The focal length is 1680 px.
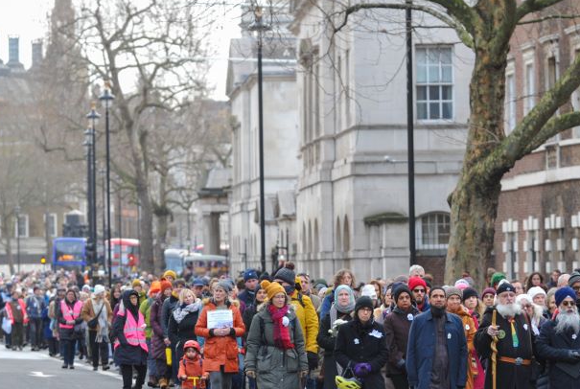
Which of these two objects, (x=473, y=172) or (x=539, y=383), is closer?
(x=539, y=383)

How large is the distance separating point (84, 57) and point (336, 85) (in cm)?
1958

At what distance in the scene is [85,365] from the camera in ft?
125

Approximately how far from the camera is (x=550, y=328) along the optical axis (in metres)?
16.8

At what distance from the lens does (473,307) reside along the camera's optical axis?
1824 centimetres

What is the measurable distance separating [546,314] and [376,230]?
32714 mm

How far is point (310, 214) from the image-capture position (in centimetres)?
5931

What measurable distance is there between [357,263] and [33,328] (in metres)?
10.4

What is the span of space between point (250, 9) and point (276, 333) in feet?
34.3

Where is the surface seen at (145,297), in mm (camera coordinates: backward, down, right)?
(-30549, 1869, -2624)

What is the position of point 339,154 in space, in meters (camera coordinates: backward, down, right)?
(-54.99, -1.30, 1.63)

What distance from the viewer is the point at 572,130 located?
131 ft

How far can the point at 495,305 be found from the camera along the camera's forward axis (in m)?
16.8

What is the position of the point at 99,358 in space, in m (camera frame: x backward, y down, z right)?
(-37.70, 3.68, -4.27)

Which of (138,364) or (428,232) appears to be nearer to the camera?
(138,364)

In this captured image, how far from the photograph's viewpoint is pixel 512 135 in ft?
91.4

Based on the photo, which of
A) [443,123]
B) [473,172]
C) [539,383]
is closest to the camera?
[539,383]

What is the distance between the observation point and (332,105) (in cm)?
5685

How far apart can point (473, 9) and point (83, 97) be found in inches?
1952

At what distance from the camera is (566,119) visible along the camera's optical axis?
27.3 metres

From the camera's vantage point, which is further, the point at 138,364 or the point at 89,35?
the point at 89,35

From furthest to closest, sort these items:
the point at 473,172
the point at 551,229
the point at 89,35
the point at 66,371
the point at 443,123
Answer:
1. the point at 89,35
2. the point at 443,123
3. the point at 551,229
4. the point at 66,371
5. the point at 473,172

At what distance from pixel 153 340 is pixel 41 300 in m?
19.8
